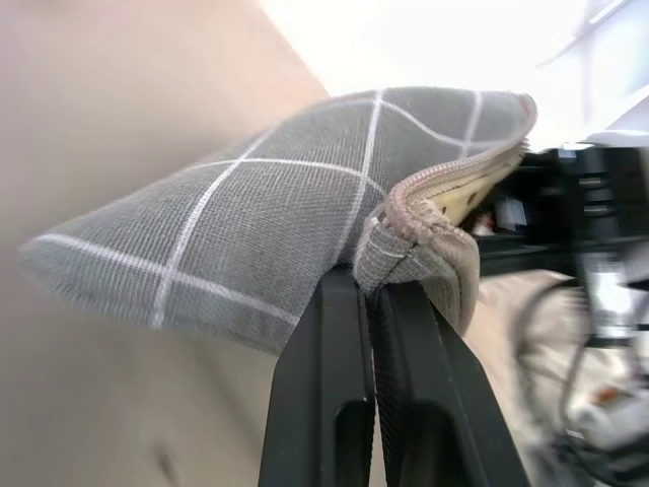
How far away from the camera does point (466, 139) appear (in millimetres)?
143

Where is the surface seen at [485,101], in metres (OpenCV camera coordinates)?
(0.062, -0.056, 0.154)

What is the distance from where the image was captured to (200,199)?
0.320 feet

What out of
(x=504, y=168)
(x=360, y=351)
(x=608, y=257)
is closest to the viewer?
(x=360, y=351)

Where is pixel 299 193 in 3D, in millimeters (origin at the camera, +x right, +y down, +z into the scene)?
(-6, -13, 103)

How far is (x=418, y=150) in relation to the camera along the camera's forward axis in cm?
13.0

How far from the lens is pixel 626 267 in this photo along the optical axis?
0.496ft

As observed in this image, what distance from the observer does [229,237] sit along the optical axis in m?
0.095

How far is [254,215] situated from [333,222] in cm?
1.9

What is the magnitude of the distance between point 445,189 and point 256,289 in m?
0.050

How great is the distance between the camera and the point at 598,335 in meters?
0.153

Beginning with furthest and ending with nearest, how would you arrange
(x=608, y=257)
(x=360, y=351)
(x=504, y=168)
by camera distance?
(x=608, y=257)
(x=504, y=168)
(x=360, y=351)

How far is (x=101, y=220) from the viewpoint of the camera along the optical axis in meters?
0.092

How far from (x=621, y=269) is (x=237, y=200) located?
146mm

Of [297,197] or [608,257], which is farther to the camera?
[608,257]

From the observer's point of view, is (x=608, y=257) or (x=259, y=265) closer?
(x=259, y=265)

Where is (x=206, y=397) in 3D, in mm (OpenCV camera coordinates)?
(-32, 41, 108)

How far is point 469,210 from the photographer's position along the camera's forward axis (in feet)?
0.360

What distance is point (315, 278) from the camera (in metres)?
0.096

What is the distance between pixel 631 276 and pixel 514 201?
2.03 inches

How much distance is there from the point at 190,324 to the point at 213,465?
40 millimetres

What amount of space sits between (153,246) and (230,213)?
0.019 meters

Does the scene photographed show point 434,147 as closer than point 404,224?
No
